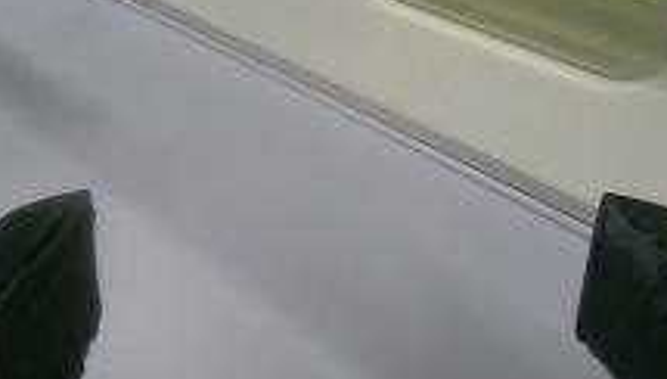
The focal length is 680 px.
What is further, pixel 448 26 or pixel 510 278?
pixel 448 26

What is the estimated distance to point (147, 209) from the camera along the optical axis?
251 millimetres

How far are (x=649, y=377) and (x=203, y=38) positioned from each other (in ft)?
0.878

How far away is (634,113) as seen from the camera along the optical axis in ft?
0.793

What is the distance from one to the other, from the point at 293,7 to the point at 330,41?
0.107 feet

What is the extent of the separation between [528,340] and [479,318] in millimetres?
15

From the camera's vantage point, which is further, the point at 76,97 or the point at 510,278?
the point at 76,97

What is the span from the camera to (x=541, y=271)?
22.0 cm

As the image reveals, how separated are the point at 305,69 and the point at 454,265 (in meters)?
0.104

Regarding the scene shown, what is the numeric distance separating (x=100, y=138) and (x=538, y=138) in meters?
0.173

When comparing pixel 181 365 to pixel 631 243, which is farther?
pixel 181 365

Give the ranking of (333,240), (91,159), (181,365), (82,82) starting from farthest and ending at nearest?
(82,82)
(91,159)
(333,240)
(181,365)

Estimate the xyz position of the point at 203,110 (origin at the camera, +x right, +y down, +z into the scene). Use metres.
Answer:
(-0.056, -0.034, 0.286)

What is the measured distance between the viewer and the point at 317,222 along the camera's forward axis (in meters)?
0.240

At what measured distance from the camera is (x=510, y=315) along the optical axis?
210 millimetres

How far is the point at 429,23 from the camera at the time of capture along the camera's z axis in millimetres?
288

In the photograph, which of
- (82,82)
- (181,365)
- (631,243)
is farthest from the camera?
(82,82)

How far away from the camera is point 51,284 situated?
0.076 m

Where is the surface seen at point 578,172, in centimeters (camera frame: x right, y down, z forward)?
(7.9, -0.5, 22.7)

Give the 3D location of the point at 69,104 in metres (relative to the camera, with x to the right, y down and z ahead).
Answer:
(-0.120, -0.039, 0.297)

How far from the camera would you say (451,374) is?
19.9cm

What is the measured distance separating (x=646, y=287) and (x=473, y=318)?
12.9 cm

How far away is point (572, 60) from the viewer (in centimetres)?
26.0
